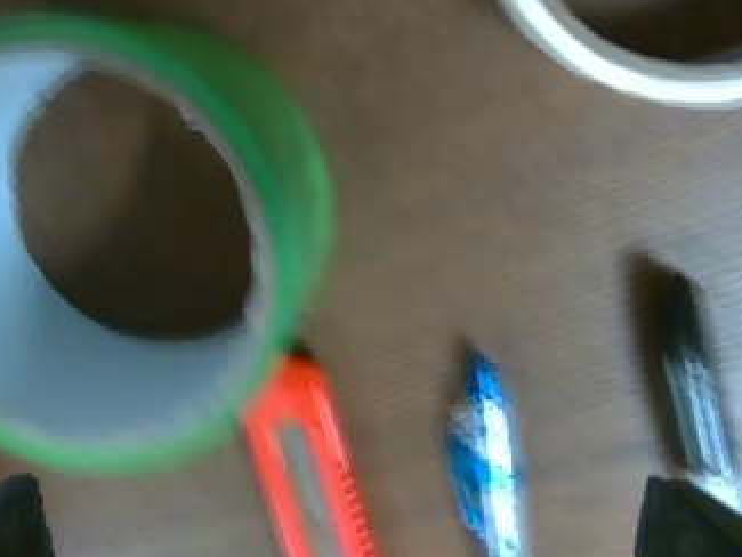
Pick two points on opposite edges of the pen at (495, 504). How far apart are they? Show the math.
True size ≈ 1.6 cm
Edge pixels: (460, 509), (519, 501)
Size in pixels = sqrt((519 - 460)^2 + (509 - 501)^2) = 60 px
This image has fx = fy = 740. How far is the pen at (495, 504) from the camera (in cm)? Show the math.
Depth = focal length * true size / size in pixels = 740 * 1.6 / 60 = 19.7 cm
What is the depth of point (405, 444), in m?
0.20
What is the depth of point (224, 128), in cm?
13.0
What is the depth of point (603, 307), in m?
0.18
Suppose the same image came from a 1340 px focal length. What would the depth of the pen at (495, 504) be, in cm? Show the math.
Depth = focal length * true size / size in pixels = 1340 * 1.6 / 60 = 35.7 cm
